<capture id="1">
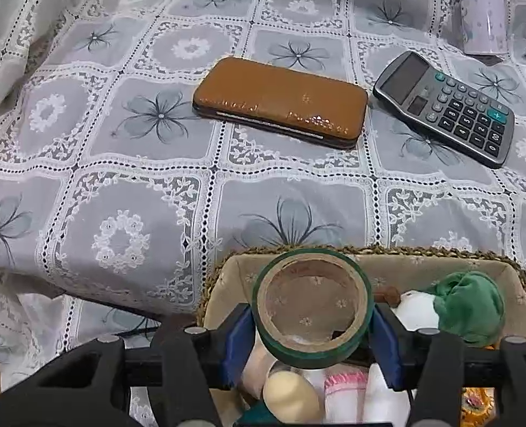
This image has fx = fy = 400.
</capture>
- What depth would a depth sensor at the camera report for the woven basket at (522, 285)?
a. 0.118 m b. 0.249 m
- b
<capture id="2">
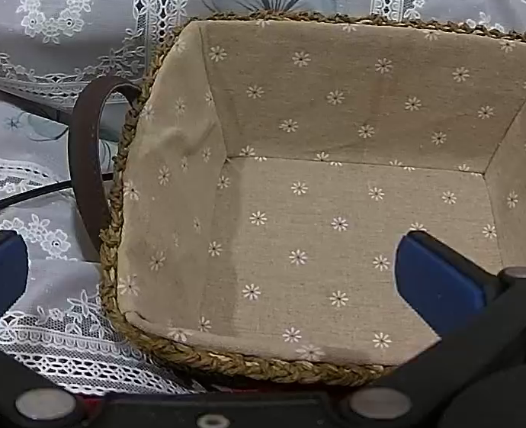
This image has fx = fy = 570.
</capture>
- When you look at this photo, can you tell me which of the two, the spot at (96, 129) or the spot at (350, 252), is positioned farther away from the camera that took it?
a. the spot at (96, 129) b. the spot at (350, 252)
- b
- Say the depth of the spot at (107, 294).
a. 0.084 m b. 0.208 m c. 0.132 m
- b
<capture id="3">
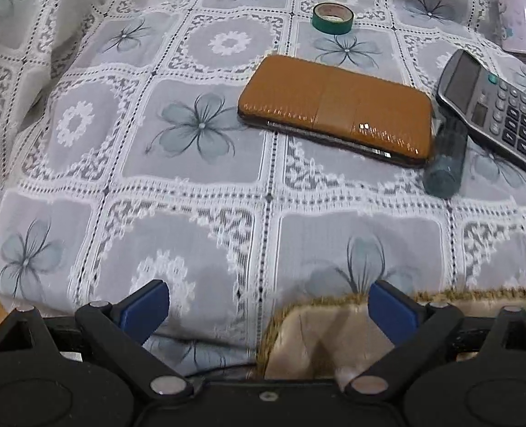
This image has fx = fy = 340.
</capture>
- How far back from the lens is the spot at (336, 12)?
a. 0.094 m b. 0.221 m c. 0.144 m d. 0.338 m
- d
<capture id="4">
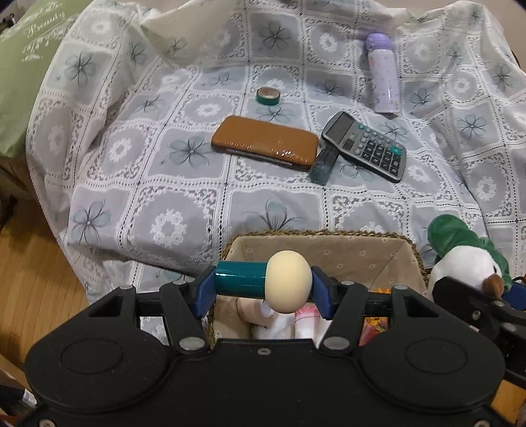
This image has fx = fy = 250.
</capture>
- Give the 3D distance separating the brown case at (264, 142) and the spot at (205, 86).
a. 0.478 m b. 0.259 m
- b
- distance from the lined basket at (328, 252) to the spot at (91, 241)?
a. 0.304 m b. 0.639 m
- a
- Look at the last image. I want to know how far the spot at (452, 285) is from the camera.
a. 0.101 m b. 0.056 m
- a
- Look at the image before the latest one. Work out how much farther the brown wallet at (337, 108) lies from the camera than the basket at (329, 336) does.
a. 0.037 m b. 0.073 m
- a
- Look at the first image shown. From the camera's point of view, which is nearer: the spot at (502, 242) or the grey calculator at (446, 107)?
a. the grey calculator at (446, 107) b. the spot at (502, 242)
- b
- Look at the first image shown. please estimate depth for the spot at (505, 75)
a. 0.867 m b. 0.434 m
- b
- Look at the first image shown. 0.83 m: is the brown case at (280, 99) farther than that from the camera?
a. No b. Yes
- a
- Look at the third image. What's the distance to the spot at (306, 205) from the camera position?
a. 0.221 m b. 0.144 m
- a
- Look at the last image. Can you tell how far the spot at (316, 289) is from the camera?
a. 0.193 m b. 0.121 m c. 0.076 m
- b
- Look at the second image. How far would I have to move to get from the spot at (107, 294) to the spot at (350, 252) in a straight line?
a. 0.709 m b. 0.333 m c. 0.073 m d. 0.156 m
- d
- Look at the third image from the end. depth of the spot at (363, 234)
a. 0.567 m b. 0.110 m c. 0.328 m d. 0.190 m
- c
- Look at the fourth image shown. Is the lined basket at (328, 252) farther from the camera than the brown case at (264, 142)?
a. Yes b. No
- b
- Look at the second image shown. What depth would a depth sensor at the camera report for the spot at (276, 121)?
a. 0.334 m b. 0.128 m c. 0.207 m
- a
